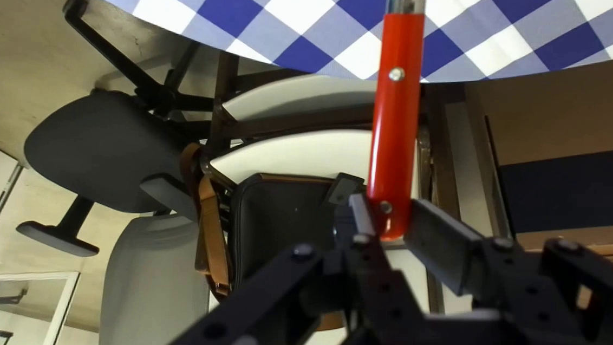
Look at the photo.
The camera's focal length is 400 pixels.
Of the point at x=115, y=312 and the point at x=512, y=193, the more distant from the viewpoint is the point at x=115, y=312.
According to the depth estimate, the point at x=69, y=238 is 130.3 cm from the camera.
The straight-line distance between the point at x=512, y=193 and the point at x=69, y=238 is 130.2 cm.
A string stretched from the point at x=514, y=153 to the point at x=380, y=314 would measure 88.2 cm.
